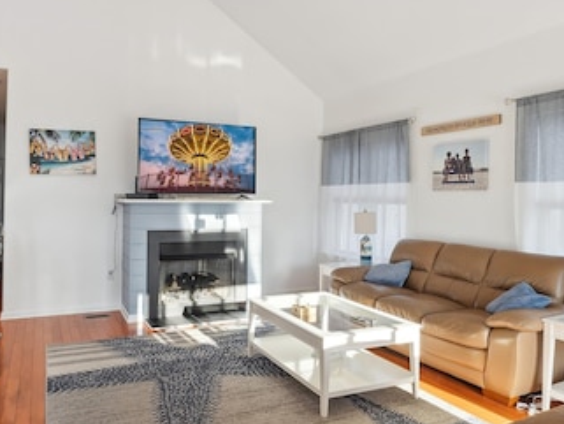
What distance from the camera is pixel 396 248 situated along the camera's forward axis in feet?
15.7

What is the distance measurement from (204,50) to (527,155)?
3.54m

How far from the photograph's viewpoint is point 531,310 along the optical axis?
315 centimetres

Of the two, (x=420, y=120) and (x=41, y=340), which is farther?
(x=420, y=120)

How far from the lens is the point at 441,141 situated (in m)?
4.60

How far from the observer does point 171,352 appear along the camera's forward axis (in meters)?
3.73

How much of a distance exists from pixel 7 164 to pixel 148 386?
2.80 m

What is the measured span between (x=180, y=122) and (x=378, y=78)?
2223 millimetres

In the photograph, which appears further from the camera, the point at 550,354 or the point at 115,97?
the point at 115,97

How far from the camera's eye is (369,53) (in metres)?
4.97

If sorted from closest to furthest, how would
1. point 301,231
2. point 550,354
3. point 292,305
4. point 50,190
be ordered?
point 550,354 → point 292,305 → point 50,190 → point 301,231

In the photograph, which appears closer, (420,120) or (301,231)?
(420,120)

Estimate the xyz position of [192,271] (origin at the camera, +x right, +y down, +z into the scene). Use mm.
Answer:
(-975, 629, 4989)

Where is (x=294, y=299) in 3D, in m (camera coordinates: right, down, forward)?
(0.08, 0.69, 3.78)

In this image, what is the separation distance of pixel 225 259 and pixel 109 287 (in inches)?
50.7

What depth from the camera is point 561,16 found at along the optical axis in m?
3.54

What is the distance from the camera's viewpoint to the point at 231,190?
536 cm

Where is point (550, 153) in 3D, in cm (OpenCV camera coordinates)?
(196, -44, 368)

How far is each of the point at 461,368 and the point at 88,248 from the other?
3.66 meters

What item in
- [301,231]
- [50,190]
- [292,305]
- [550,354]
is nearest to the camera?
[550,354]

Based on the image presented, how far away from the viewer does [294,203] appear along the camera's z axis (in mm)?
6142

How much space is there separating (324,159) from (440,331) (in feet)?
10.7

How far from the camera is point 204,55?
543 cm
